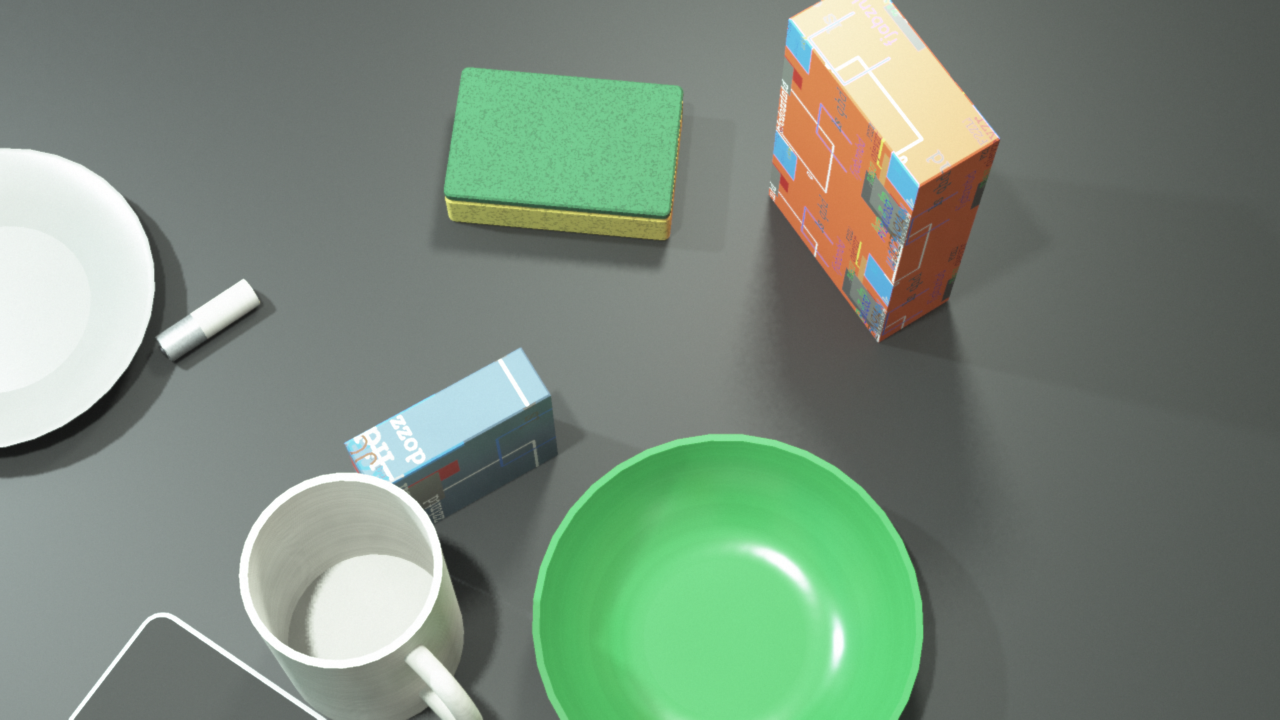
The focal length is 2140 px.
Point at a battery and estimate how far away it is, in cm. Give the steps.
Position in the image: (207, 320)
Edges: (161, 351), (252, 290)
Span in the image = √((252 − 161)² + (351 − 290)²) = 110 px
Actual span ≈ 5.1 cm
Depth = focal length × actual span ÷ span in the image = 2140 × 5.1 ÷ 110 = 99.2 cm
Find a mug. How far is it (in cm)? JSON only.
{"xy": [356, 599], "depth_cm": 96.7}
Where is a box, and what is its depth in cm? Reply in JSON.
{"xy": [877, 159], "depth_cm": 88.9}
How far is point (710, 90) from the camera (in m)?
1.07
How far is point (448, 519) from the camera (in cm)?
98.6
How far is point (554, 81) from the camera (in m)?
1.04
